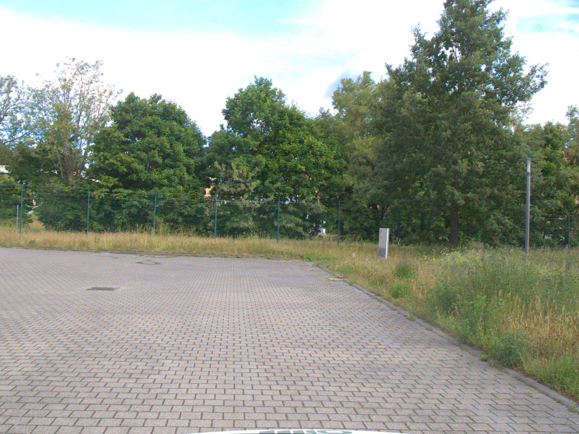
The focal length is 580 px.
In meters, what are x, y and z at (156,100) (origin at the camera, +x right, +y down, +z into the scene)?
(-9.97, -8.31, 43.53)

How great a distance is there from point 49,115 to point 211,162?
37.5 ft

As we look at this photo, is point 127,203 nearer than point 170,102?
Yes

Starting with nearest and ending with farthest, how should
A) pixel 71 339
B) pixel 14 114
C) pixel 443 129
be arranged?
pixel 71 339, pixel 443 129, pixel 14 114

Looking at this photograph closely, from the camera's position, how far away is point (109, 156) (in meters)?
38.9

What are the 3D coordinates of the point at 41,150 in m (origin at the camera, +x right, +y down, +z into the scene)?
(-16.41, -4.16, 38.14)

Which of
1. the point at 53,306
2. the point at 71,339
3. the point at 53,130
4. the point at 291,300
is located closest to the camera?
the point at 71,339

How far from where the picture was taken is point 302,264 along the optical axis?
2048cm

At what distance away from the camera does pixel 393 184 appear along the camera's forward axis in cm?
2673

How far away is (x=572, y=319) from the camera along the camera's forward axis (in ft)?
21.8

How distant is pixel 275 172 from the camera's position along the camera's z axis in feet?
132

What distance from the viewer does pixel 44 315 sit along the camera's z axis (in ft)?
29.3

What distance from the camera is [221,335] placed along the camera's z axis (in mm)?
7714

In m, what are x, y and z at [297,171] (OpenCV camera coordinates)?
(0.52, -2.97, 39.97)

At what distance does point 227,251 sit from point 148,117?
69.3 ft

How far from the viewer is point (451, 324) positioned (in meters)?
8.29

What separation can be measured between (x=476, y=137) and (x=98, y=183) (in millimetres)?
25388

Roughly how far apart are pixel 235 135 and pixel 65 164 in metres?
13.3

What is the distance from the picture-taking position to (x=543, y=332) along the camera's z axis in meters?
6.71

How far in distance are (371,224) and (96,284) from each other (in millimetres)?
29290

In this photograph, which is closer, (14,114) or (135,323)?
(135,323)

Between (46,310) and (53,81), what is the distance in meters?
34.3

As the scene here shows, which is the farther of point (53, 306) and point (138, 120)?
point (138, 120)
